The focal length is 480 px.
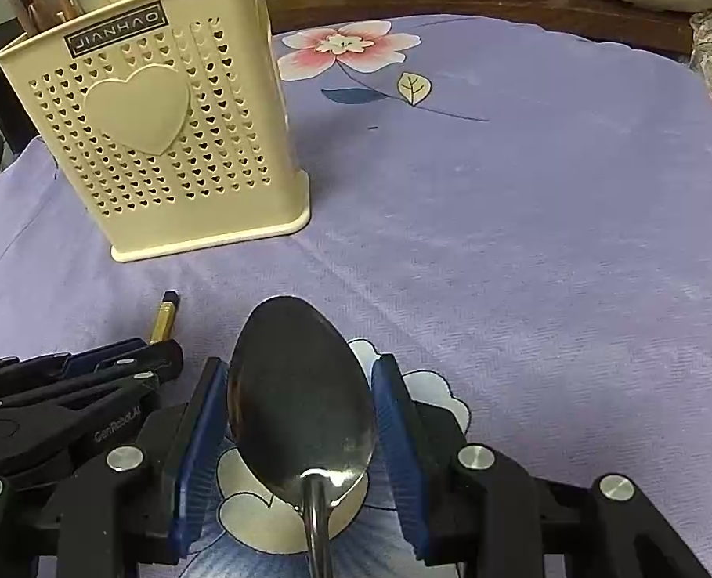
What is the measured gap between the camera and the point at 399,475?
0.09 m

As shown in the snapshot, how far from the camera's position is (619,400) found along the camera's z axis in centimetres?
17.1

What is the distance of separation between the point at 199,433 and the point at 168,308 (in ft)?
0.56

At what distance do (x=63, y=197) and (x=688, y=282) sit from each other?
0.45 m

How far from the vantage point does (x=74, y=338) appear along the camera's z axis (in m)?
0.24

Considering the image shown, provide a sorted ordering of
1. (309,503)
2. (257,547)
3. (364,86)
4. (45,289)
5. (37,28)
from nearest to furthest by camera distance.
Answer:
(309,503)
(257,547)
(37,28)
(45,289)
(364,86)

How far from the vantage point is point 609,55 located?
1.208 ft

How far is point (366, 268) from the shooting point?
0.823 feet

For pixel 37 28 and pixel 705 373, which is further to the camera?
pixel 37 28

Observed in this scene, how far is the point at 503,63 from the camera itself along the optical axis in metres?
0.39

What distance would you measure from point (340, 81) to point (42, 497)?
0.41 meters

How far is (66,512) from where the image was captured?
0.06 m

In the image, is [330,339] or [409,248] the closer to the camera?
[330,339]

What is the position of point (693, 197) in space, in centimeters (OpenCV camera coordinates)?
(20.2, -4.7, 23.0)

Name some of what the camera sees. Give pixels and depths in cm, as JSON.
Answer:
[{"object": "steel spoon", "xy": [300, 406], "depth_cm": 12.1}, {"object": "holder", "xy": [162, 139], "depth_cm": 22.4}]

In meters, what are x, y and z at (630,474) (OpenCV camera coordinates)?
(0.104, 0.071, 0.150)

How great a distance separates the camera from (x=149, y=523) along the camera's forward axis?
0.222 ft

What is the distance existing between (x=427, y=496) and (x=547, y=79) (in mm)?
378
